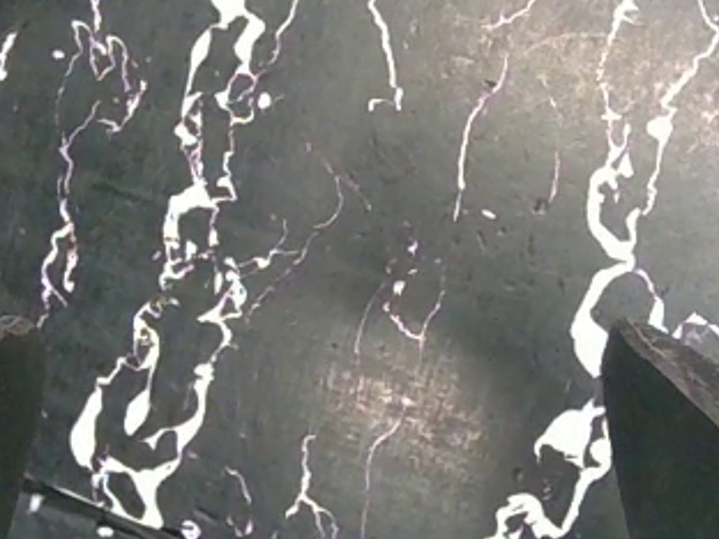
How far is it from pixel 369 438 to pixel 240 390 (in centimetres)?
4.5

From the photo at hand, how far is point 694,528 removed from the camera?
0.360ft

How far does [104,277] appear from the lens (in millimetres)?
332

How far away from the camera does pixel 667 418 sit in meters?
0.118

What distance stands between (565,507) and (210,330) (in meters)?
0.126

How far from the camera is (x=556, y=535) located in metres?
0.314

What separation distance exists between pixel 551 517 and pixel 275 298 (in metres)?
0.111

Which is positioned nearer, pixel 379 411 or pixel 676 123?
pixel 676 123

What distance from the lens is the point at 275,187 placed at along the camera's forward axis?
321mm

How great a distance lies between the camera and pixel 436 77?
1.017 feet

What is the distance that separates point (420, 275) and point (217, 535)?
0.357ft

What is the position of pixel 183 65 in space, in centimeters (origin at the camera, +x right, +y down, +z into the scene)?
(-5.7, -6.6, 32.3)

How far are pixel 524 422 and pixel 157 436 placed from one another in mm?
120

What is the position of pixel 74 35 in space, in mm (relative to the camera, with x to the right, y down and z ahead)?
(-94, -77, 328)

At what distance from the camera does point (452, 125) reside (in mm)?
310

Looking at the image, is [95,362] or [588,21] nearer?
[588,21]

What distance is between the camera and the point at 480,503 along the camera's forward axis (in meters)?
0.317

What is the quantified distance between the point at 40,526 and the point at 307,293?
124 mm

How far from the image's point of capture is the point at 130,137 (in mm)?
328

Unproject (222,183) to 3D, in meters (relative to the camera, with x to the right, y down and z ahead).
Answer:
(-0.044, -0.028, 0.323)

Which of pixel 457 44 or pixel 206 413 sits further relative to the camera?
pixel 206 413
